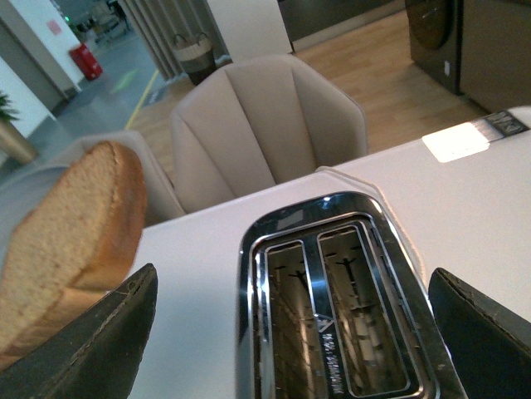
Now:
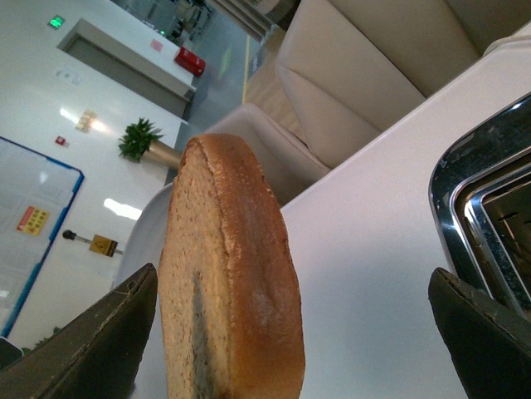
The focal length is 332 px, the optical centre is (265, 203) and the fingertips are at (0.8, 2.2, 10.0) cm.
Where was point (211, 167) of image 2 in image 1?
[117, 160]
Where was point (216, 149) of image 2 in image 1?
[121, 151]
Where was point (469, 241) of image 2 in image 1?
[252, 276]
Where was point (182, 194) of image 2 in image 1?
[80, 172]
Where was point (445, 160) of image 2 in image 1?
[257, 223]
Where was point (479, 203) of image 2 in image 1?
[265, 252]
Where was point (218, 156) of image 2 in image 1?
[122, 156]
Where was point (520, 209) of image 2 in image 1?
[287, 265]
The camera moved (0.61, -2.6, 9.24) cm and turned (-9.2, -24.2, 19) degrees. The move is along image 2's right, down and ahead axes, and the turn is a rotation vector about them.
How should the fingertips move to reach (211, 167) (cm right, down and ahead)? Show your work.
Match in image 1: (117, 160)
Lens distortion: small
Without the rotation = (117, 160) rotated by (9.2, 24.2, -19) degrees = (249, 137)
Disparity in x = 249 - 211 = 38 px
Pixels from centre = 249 - 265 = -16 px
Depth = (focal length × move right - pixels from centre × move ahead) / disparity = (332 × 0.61 - (-16) × 9.24) / 38 = (202.52 - (-147.84)) / 38 = 350.36 / 38 = 9.2 cm
Right of the camera = (x - centre x) × depth / focal length = (211 - 265) × 9.2 / 332 = -1.5 cm
Down from the camera = (y - centre y) × depth / focal length = (167 - 203) × 9.2 / 332 = -1.0 cm
From the fingertips = (right, down, depth) - fingertips = (-1.5, -1.0, 9.2) - (0.8, 2.2, 10.0) = (-2.3, -3.2, -0.8) cm
If I closed now, would that point be between the fingertips? no
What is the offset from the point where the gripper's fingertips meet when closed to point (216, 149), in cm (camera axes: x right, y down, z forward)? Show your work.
Match in image 1: (121, 151)
Lens distortion: small
Without the rotation = (121, 151) rotated by (9.2, 24.2, -19) degrees = (249, 127)
Disparity in x = 249 - 216 = 33 px
Pixels from centre = 249 - 265 = -16 px
Depth = (focal length × move right - pixels from centre × move ahead) / disparity = (332 × 0.61 - (-16) × 9.24) / 33 = (202.52 - (-147.84)) / 33 = 350.36 / 33 = 10.6 cm
Right of the camera = (x - centre x) × depth / focal length = (216 - 265) × 10.6 / 332 = -1.6 cm
Down from the camera = (y - centre y) × depth / focal length = (149 - 203) × 10.6 / 332 = -1.7 cm
From the fingertips = (right, down, depth) - fingertips = (-1.6, -1.7, 10.6) - (0.8, 2.2, 10.0) = (-2.4, -3.9, 0.6) cm
If I closed now, would that point be between the fingertips? no
